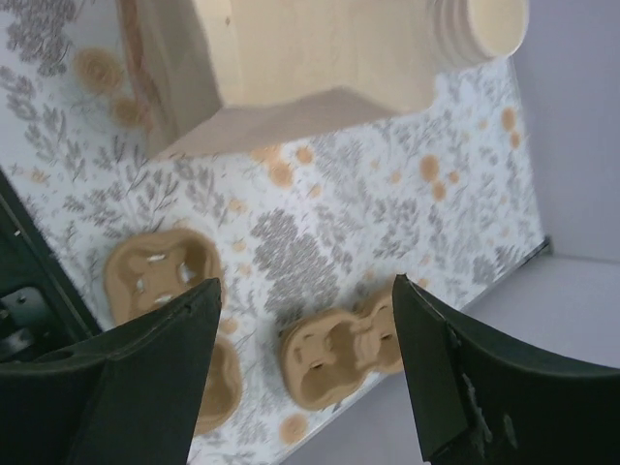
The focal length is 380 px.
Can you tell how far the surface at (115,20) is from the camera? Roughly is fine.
Looks like 0.35 m.

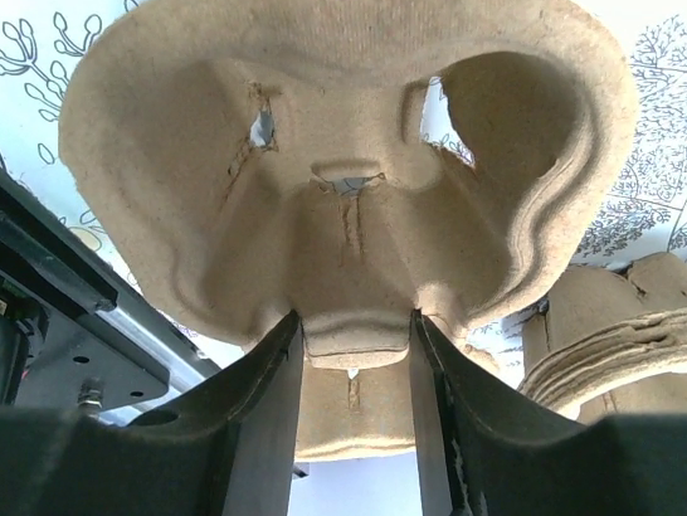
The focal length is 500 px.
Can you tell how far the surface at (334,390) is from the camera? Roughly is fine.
Looks like 0.18 m.

